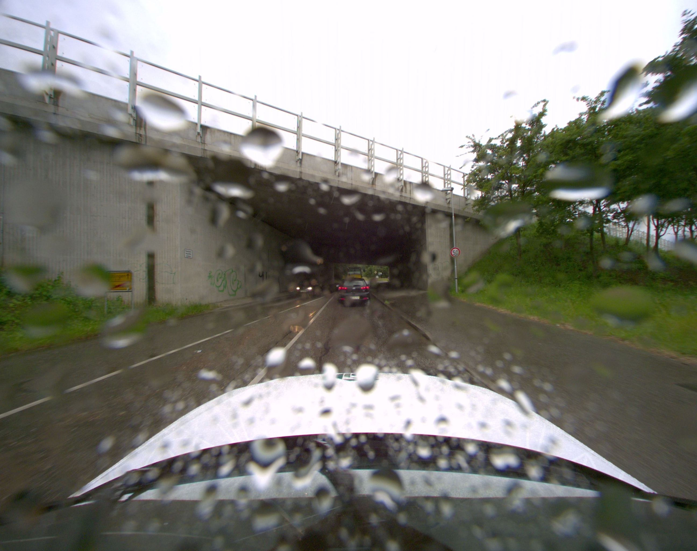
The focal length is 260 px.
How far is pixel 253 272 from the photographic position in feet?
68.6

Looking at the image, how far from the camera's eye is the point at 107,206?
11.6 metres

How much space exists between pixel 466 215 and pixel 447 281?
602 centimetres

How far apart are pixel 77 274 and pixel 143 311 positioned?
4.93m

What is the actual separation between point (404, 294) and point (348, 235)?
48.4 feet

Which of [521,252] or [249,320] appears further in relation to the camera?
[521,252]

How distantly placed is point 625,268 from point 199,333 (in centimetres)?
2393

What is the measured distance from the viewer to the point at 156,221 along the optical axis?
40.9 ft

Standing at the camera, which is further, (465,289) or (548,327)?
(465,289)

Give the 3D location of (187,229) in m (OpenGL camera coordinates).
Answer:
(-8.61, 2.28, -13.50)

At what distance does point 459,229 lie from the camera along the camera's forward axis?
2326 cm

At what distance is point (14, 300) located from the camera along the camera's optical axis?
26.3 ft

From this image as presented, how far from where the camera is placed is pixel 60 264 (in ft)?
35.6

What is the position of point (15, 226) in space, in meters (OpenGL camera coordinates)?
(-13.25, 1.83, -10.24)

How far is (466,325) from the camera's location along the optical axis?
278 inches

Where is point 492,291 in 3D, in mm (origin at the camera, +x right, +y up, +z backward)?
(7059, -895, -13220)

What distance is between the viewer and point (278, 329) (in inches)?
302

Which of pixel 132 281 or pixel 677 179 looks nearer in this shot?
pixel 132 281

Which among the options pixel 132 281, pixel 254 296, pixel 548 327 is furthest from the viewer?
pixel 254 296

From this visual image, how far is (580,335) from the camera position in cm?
558

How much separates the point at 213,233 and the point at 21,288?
8.36 m

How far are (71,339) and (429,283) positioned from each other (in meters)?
19.9

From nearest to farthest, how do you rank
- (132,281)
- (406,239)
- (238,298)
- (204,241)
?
(132,281), (204,241), (238,298), (406,239)
